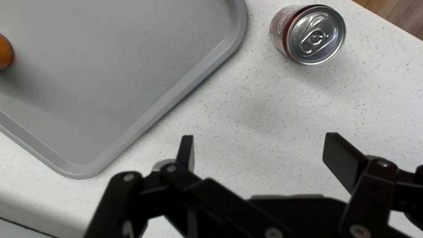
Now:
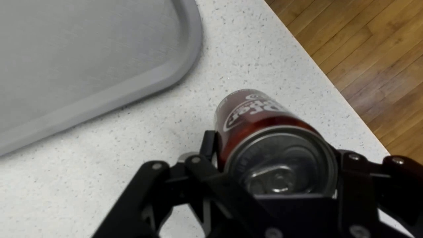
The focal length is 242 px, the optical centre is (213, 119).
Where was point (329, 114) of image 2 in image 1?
[366, 31]
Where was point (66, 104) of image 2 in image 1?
[166, 91]
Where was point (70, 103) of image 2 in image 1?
[168, 90]
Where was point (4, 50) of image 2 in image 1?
[119, 68]
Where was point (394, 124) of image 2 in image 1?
out of view
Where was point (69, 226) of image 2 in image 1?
hidden
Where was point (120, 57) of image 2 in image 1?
[192, 45]
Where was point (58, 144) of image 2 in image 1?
[168, 121]
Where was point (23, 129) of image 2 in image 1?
[144, 117]
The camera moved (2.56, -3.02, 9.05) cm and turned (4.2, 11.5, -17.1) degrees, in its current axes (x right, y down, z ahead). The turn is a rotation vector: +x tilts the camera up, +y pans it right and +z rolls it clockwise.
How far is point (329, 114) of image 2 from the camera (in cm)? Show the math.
Match in image 1: (366, 31)
Lens distortion: small
Corrected for the turn = (366, 31) rotated by (-4.2, -11.5, 17.1) degrees = (317, 94)
Disparity in y = 94 − 114 = -20 px
Pixels from centre = 94 − 119 = -25 px
Depth = (focal length × move down − pixels from centre × move ahead) ÷ disparity = (242 × (-3.02) − (-25) × 9.05) ÷ (-20) = (-730.84 − (-226.25)) ÷ (-20) = -504.59 ÷ (-20) = 25.2 cm
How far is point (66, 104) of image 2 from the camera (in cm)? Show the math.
Match in image 1: (166, 91)
Lens distortion: small
Corrected for the turn = (166, 91) rotated by (-4.2, -11.5, 17.1) degrees = (123, 87)
Disparity in x = 123 − 66 = 57 px
Pixels from centre = 123 − 213 = -90 px
Depth = (focal length × move right − pixels from centre × move ahead) ÷ disparity = (242 × 2.56 − (-90) × 9.05) ÷ 57 = (619.52 − (-814.5)) ÷ 57 = 1434.02 ÷ 57 = 25.2 cm
